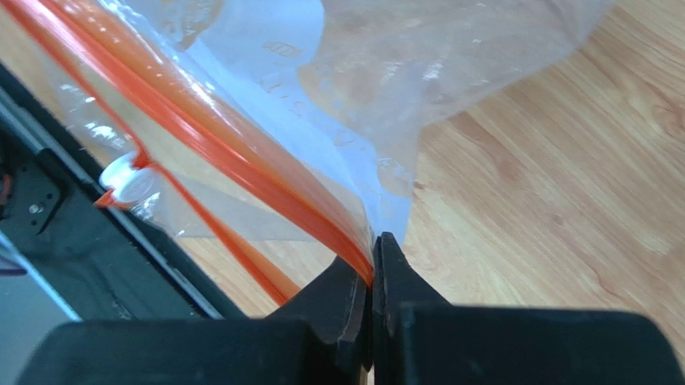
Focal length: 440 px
Question: Tell me the distance between the camera and the point at (305, 261).
Answer: I'd say 385 mm.

Question: Could you estimate how far the point at (383, 252) is from the camera?
Answer: About 121 mm from the camera.

Question: Report the depth value at the point at (430, 211).
Answer: Maybe 338 mm.

Question: Depth to the point at (579, 103), please.
Answer: Roughly 288 mm.

Question: Is the camera more than 800 mm away from the point at (20, 207)? Write 1 for yes and 0 for no.
Answer: 0

Question: Estimate the camera's range to the point at (433, 131).
Answer: 327 mm.

